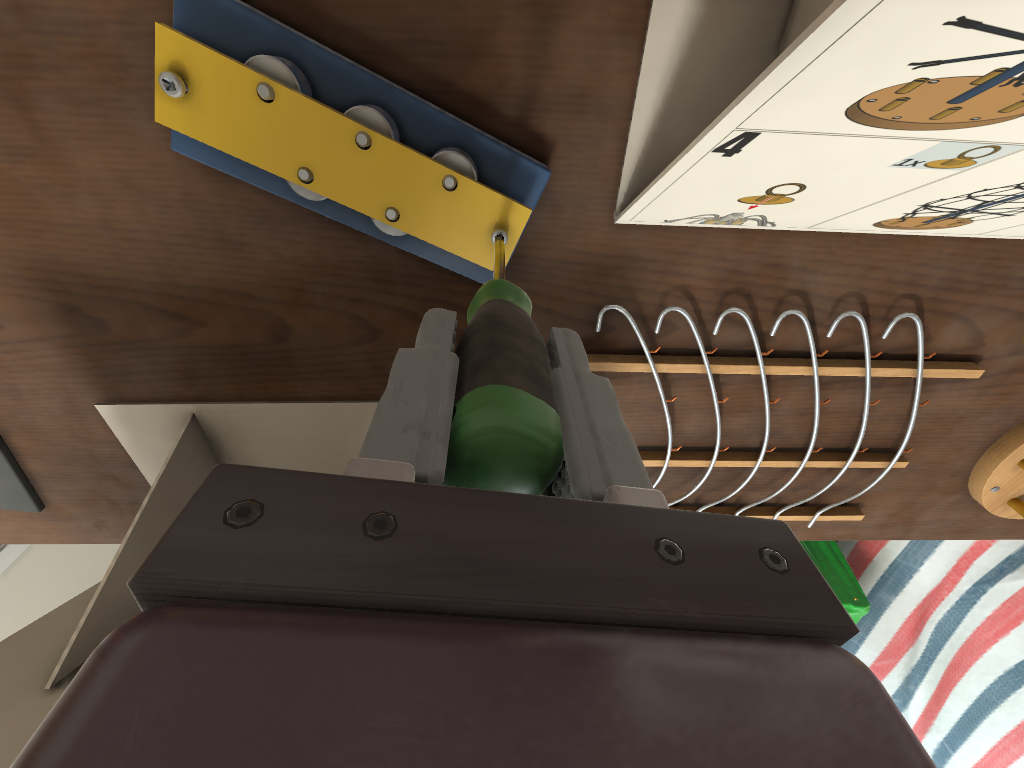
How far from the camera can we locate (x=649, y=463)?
0.448m

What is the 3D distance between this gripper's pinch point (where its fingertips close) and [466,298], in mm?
206

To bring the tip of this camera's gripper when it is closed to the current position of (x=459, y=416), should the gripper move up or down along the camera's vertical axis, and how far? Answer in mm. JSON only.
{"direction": "down", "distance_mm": 19}

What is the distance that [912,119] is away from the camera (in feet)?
0.541

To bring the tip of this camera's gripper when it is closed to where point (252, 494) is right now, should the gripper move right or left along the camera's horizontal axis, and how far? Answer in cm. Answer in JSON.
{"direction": "left", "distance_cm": 3.1}

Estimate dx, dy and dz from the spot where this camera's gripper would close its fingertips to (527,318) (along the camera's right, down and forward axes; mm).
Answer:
(10, -12, -6)

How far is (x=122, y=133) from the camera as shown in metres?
0.273

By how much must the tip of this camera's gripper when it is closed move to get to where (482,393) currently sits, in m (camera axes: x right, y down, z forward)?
(-0.002, 0.013, -0.052)

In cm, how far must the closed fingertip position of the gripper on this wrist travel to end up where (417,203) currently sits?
15.6

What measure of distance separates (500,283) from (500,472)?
0.302 ft

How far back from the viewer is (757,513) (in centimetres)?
51.0

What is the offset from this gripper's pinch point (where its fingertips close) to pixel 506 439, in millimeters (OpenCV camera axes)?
(4, 24, -58)

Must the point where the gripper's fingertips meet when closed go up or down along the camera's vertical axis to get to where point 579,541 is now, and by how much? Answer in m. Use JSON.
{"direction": "down", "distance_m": 0.035}

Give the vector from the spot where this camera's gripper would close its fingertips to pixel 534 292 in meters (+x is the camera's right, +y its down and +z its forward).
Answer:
(0.023, -0.064, 0.194)

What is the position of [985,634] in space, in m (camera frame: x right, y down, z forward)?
(1.415, 0.749, 1.267)

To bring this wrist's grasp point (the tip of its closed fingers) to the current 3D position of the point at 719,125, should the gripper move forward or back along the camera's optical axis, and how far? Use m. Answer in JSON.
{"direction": "forward", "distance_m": 0.019}

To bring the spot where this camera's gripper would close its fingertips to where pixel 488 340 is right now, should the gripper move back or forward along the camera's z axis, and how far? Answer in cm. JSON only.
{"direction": "back", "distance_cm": 3.1}

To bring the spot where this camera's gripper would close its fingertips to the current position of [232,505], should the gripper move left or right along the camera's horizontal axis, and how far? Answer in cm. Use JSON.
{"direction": "left", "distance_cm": 3.3}

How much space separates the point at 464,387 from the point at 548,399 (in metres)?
0.022

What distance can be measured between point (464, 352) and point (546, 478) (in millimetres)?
46
